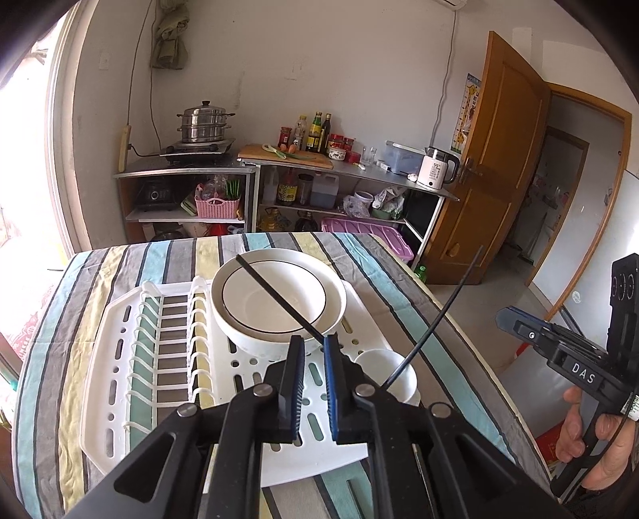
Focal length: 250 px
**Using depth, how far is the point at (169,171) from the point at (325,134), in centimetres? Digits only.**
90.7

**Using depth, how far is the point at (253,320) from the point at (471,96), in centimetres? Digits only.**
204.2

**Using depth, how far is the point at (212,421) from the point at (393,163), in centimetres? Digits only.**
154.3

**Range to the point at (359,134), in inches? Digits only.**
55.7

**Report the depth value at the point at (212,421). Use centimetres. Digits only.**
6.4

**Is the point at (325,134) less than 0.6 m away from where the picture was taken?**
No

